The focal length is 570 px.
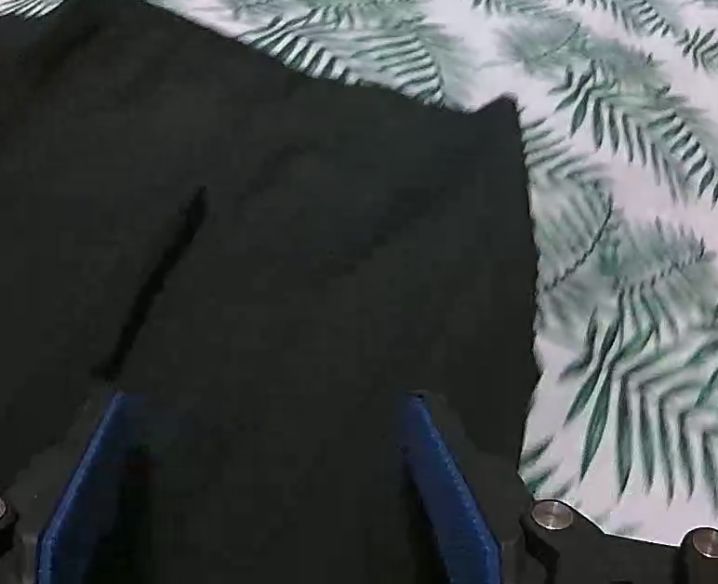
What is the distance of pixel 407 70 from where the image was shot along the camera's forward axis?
344 millimetres

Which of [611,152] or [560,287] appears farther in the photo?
[611,152]

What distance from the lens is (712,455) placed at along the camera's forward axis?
20.9 centimetres

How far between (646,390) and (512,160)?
0.433 feet

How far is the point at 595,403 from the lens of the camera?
0.742ft

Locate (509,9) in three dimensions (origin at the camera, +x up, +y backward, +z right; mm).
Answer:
(222, -412, 129)

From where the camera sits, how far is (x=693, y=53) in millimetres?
412

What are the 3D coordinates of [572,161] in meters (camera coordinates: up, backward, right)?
(0.072, -0.309, 0.125)

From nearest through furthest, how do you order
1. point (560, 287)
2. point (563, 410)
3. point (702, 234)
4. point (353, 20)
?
point (563, 410)
point (560, 287)
point (702, 234)
point (353, 20)

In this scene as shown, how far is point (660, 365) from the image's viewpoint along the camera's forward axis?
24.0cm

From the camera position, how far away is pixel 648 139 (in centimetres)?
33.7

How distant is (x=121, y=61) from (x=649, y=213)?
31.5 centimetres

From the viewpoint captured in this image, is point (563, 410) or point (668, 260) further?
point (668, 260)

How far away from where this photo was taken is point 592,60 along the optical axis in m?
0.379

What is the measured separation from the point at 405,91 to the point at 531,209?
114 mm

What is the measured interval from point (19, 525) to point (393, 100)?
0.286 meters

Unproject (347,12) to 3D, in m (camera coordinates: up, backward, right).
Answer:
(0.200, -0.379, -0.003)

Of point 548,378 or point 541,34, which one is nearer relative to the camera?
point 548,378

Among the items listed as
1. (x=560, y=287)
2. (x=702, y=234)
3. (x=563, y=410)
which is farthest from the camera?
(x=702, y=234)

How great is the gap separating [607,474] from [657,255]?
133 mm

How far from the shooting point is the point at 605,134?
12.99 inches

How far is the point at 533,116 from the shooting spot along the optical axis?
329mm

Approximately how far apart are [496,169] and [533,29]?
0.197 metres
